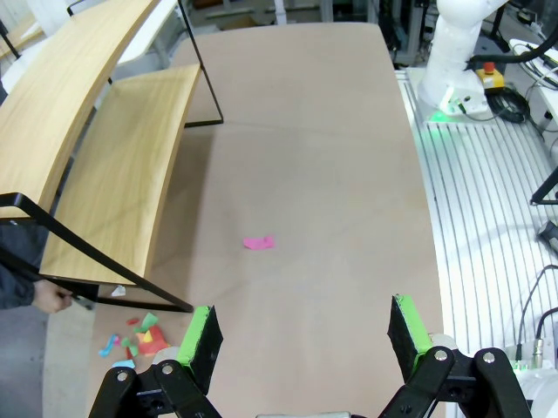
How much distance separates the camera from pixel (514, 219)?

Approx. 62.2 cm

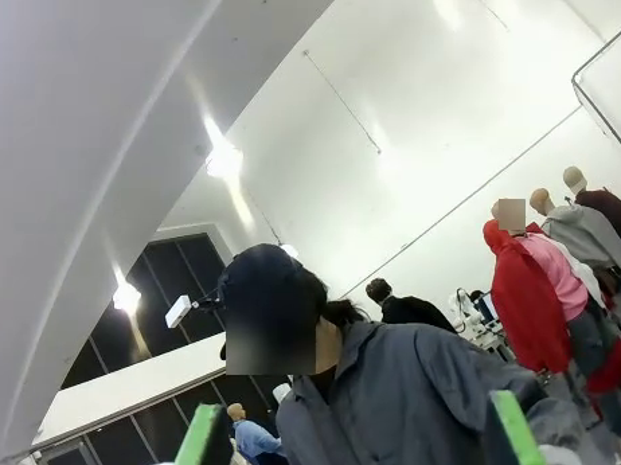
How much distance separates the camera from pixel (570, 182)?

Approx. 309.7 cm

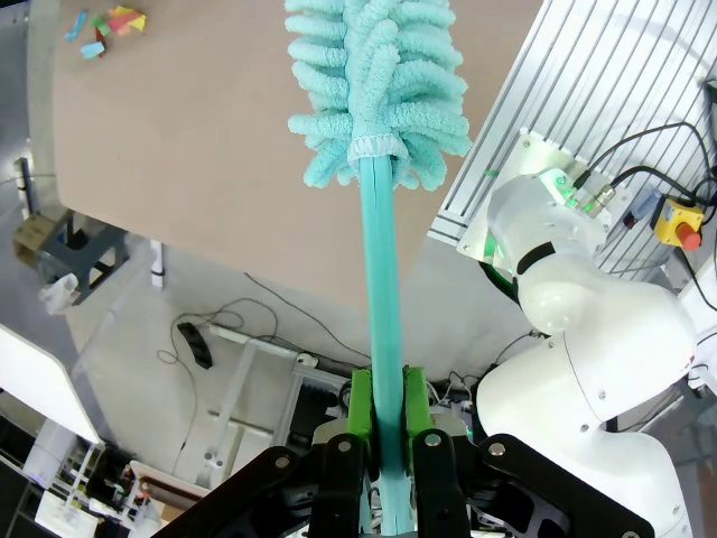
How much distance separates the camera from pixel (239, 241)?

Approx. 57.5 cm

